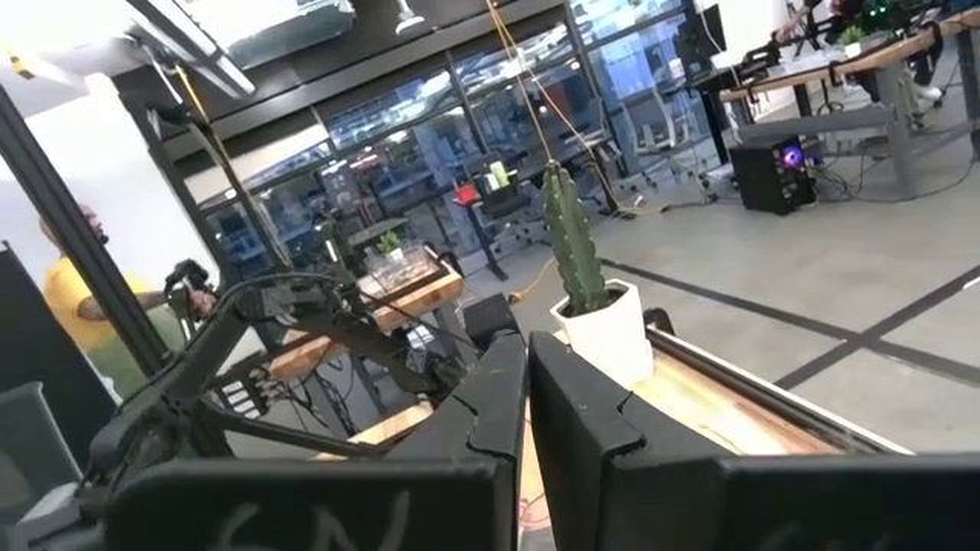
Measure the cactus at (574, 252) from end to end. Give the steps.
Real span ≈ 23.8 cm
Edge pixels: (550, 163), (591, 311)
Span in pixels = √((591 − 550)² + (311 − 163)²) = 154 px
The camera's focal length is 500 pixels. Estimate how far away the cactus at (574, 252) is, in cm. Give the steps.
Depth = focal length × real span ÷ span in pixels = 500 × 23.8 ÷ 154 = 77.3 cm
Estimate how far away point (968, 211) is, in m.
2.45
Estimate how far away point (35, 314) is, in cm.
264.2
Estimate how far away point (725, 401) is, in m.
0.67
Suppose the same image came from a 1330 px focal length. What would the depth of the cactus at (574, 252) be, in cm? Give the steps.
Depth = focal length × real span ÷ span in pixels = 1330 × 23.8 ÷ 154 = 205.5 cm
